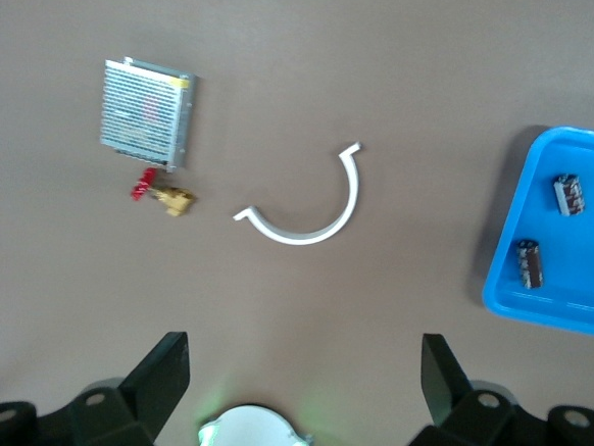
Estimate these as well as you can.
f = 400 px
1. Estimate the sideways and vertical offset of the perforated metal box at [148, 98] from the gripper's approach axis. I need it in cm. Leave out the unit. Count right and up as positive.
-22.1, +16.8
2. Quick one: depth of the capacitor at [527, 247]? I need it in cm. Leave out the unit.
51.6
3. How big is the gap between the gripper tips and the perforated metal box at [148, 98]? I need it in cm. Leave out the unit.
44.9
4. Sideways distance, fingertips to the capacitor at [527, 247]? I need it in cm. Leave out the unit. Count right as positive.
+26.8
